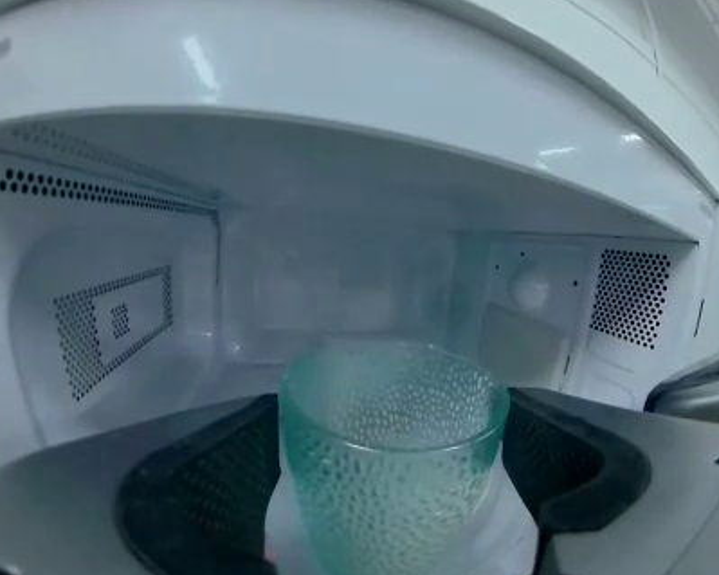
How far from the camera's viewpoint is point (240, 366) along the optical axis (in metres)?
0.283

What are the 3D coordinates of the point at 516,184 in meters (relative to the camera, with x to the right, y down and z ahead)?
(0.039, -0.026, 0.059)

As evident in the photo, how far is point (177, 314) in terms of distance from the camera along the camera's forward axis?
231mm

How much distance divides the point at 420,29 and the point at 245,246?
285 mm

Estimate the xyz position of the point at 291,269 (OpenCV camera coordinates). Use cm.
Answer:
(-7.8, -2.0, 30.7)

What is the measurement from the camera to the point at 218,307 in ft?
0.926

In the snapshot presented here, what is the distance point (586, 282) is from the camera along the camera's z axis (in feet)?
0.497

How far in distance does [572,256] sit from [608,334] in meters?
0.062

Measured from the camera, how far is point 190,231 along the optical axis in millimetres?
227

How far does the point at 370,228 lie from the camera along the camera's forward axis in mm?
307

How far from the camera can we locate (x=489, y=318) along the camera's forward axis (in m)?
0.260

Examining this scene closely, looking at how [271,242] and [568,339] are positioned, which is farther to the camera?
[271,242]

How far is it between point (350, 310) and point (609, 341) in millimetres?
264

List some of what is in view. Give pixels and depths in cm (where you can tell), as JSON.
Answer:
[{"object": "cup", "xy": [393, 464]}, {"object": "microwave", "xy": [318, 291], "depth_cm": 32.0}]

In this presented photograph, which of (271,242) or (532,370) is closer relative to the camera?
(532,370)

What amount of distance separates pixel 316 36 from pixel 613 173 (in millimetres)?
78

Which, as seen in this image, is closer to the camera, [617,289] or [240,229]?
[617,289]

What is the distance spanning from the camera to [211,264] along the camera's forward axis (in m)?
0.264
